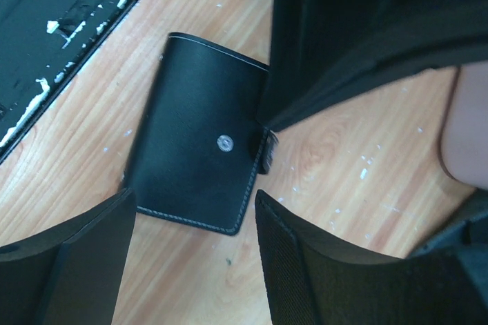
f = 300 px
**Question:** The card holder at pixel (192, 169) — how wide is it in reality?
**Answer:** 0.075 m.

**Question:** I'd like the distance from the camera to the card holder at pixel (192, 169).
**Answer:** 0.172 m.

